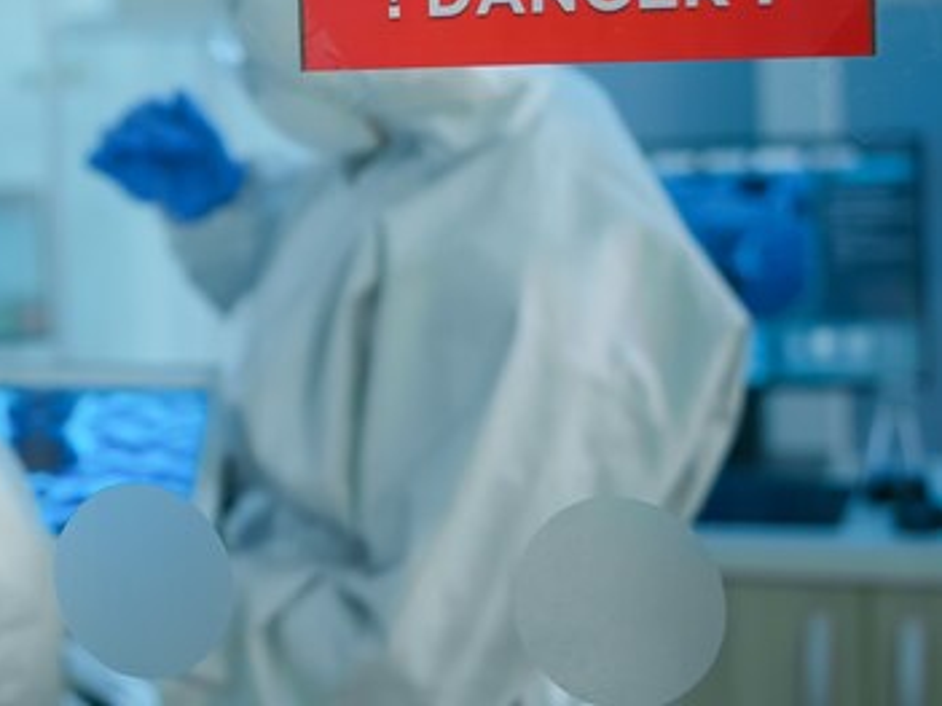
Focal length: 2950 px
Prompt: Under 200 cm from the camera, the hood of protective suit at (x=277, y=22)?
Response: no

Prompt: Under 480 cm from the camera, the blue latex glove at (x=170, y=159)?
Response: yes

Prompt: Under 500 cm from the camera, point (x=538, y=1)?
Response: yes

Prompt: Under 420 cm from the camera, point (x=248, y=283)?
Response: yes

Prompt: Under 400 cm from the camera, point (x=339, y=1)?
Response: yes

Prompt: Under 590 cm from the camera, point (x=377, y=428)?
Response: yes

